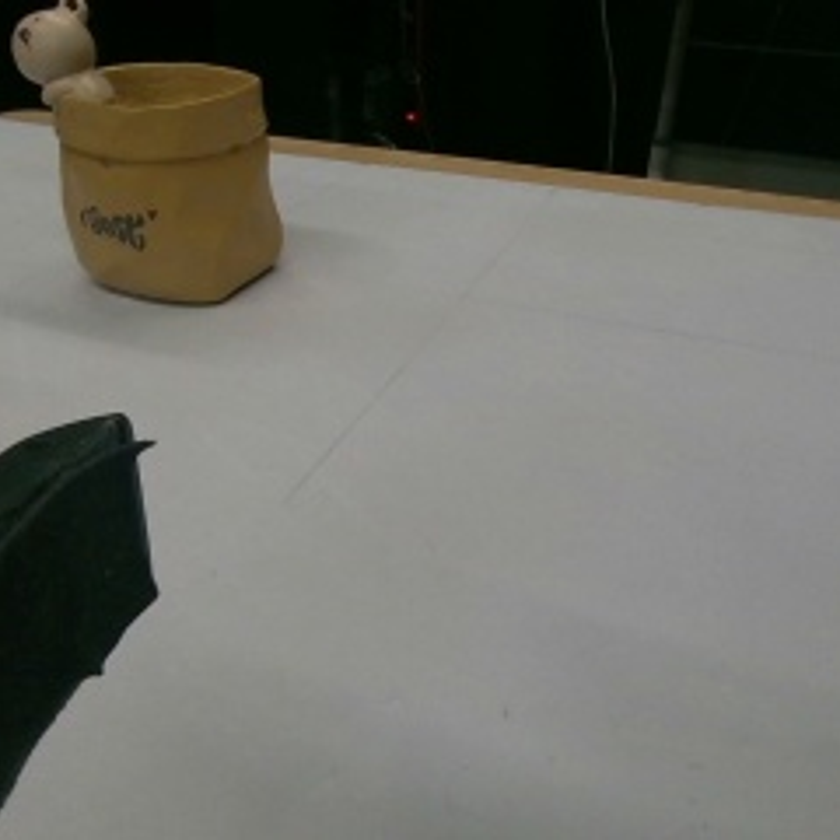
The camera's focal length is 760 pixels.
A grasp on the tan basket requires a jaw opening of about 8cm.
